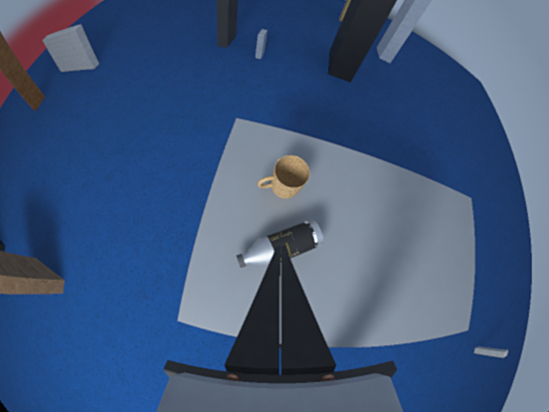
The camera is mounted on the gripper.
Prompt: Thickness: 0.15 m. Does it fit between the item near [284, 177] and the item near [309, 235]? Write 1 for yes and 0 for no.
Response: 0

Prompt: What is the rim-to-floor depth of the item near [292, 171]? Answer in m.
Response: roughly 0.08 m

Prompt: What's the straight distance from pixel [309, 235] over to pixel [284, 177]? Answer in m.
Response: roughly 0.18 m

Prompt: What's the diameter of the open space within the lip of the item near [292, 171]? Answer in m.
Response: roughly 0.08 m

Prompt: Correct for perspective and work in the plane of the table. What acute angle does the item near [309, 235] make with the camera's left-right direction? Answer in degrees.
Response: roughly 21 degrees

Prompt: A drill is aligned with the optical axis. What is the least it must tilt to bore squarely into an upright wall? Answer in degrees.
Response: roughly 72 degrees

